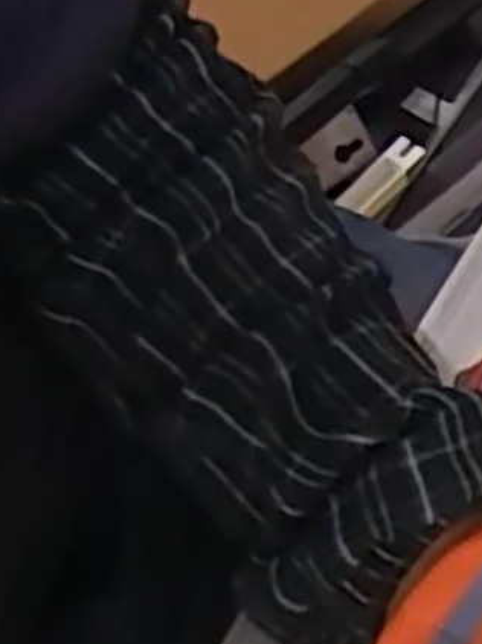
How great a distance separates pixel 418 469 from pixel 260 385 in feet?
0.189

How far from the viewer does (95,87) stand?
1.258 feet

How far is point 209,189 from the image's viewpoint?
373 millimetres

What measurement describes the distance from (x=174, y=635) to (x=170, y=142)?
0.168m

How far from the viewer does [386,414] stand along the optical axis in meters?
0.333

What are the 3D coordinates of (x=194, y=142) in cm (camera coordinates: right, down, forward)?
(-1.5, -5.8, 38.0)

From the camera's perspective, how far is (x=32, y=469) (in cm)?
41.9

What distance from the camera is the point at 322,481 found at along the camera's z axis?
324mm

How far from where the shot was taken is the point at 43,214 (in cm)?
38.8

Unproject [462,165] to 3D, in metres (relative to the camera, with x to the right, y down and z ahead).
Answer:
(0.202, -0.142, 1.048)

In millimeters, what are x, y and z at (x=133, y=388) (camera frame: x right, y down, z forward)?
(-34, 20, 382)

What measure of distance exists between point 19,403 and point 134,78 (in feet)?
0.386

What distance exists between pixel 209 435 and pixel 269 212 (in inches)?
2.86

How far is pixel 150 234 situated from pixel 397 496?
0.391ft

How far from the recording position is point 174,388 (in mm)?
376

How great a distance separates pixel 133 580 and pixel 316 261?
0.435 ft

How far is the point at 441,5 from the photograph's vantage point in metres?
1.122

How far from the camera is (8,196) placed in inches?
15.26
